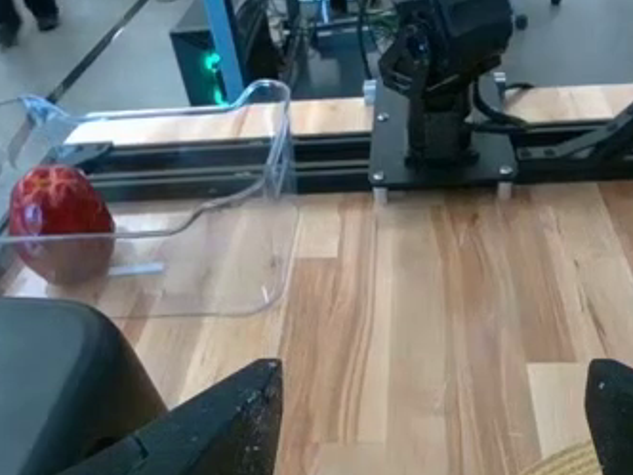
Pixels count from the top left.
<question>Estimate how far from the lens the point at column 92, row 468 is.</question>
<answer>6.7 cm.</answer>
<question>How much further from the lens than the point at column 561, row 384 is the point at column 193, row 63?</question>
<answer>185.2 cm.</answer>
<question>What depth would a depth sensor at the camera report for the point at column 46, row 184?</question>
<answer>47.4 cm.</answer>
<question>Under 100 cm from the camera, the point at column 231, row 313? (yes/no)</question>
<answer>Yes.</answer>
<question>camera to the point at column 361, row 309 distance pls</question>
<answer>44.5 cm.</answer>
